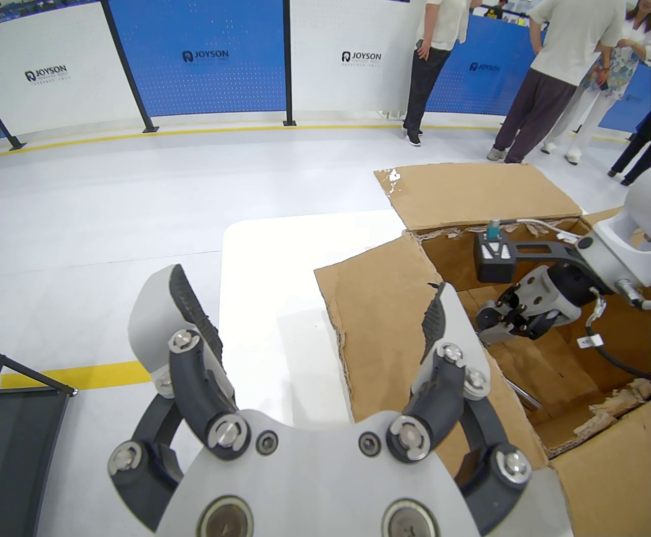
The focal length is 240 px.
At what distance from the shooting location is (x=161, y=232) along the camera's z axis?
4.893 feet

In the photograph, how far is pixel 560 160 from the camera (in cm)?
259.7

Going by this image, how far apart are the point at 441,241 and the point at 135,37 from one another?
10.202ft

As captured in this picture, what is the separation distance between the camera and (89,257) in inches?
52.51

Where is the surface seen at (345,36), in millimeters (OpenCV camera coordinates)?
(288, -2258, 2206)

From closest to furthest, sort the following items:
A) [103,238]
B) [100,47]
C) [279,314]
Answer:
[279,314] → [103,238] → [100,47]

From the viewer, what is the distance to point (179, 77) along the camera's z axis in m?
2.226

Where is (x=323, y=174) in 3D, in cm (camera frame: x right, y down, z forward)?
(6.9, -82.4, 203.6)

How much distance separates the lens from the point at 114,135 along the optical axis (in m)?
2.344

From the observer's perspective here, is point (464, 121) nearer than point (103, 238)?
No

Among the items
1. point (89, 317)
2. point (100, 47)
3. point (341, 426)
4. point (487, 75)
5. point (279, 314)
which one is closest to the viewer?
point (341, 426)

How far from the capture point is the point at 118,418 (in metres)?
0.860

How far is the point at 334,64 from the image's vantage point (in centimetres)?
238.0

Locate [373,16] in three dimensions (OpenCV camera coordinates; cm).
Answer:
(53.5, -238.3, 210.0)

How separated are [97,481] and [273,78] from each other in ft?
10.438

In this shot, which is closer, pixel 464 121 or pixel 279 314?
pixel 279 314

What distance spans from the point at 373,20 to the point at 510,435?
10.469 feet

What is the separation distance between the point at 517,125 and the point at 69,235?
11.645 ft

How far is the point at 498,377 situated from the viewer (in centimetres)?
18.1

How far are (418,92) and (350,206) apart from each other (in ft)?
4.403

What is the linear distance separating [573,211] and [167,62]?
3.119m

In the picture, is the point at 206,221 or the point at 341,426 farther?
the point at 206,221

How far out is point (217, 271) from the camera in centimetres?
131.9
